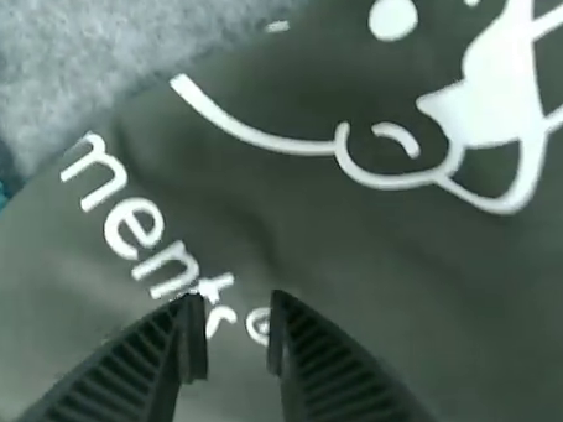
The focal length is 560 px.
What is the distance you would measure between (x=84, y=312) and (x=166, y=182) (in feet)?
0.126

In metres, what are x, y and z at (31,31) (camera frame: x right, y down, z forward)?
(-0.065, -0.047, 0.142)

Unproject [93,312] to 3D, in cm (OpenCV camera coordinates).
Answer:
(-4.7, 2.5, 13.6)

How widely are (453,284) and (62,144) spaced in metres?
0.106

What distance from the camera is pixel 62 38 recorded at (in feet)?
0.468

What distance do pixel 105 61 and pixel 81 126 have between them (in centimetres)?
1.8

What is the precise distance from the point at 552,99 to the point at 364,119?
0.140 feet

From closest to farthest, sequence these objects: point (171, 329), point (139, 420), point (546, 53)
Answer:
point (139, 420) → point (171, 329) → point (546, 53)

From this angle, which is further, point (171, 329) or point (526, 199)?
point (526, 199)

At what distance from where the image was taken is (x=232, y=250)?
0.457 feet

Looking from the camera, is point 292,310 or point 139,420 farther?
point 292,310

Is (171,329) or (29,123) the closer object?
(171,329)

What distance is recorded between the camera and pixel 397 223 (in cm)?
13.9

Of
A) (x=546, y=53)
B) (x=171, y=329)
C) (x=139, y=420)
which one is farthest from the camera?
(x=546, y=53)

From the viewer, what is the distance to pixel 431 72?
13.5cm

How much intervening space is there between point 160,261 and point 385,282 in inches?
2.21

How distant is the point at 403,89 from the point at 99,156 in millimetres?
77

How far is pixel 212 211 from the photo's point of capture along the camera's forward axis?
0.454 feet

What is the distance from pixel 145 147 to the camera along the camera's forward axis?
5.43 inches

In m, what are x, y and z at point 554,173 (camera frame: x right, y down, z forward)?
(0.063, -0.009, 0.137)

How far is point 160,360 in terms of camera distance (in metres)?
0.105

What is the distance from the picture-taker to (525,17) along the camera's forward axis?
136 mm

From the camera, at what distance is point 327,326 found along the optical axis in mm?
115
